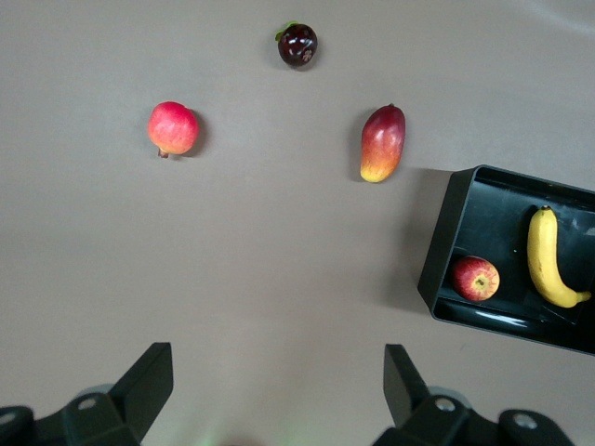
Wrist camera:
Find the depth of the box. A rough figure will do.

approx. 62 centimetres

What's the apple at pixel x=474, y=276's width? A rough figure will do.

approx. 7 centimetres

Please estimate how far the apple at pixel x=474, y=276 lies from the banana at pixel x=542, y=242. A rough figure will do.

approx. 14 centimetres

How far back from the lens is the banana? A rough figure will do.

approx. 59 centimetres

